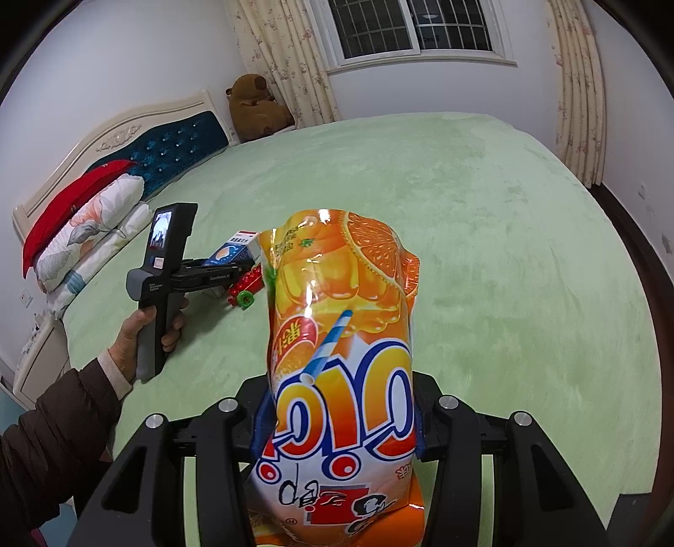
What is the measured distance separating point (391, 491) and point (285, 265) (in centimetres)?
8.8

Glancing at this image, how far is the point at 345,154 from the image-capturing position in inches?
27.32

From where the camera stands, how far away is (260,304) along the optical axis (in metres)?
0.296

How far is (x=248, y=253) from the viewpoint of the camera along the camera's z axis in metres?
0.347

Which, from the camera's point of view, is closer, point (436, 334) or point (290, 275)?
point (290, 275)

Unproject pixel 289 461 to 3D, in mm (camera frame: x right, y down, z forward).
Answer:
(-15, 51, 65)

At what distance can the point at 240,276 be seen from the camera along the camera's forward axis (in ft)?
1.026

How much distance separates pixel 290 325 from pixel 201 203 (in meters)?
0.887

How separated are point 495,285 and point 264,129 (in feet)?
7.181

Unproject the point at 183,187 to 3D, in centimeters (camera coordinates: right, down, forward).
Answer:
(-83.6, -56.7, 113.8)

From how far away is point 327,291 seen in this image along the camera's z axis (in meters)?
0.083

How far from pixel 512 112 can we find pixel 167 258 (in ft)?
7.364

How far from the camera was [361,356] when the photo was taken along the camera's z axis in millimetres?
76

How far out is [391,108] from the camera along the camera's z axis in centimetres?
167.8

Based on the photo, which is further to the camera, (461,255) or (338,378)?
(461,255)

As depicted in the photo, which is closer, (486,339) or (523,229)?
(486,339)

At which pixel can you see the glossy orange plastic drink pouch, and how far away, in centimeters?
[341, 357], 7.5 centimeters

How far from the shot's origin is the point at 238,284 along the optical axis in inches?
11.99
